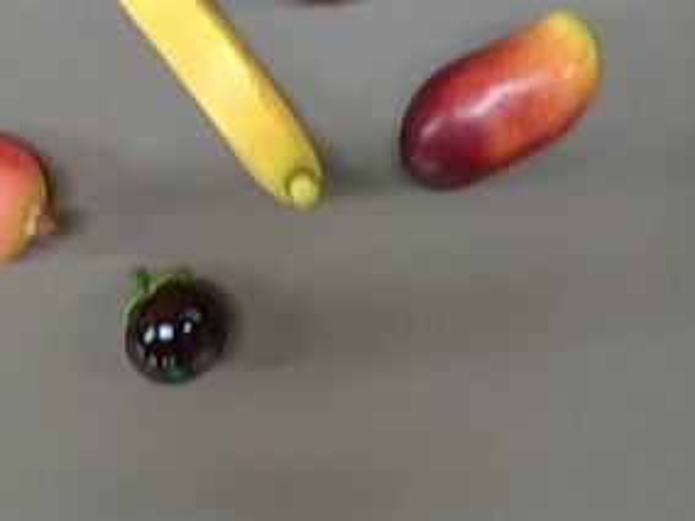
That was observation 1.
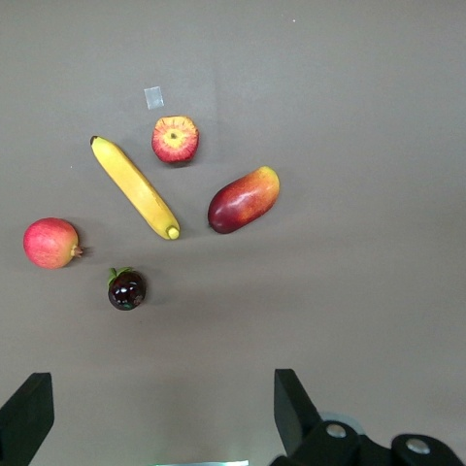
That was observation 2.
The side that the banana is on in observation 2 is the left.
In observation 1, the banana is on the left.
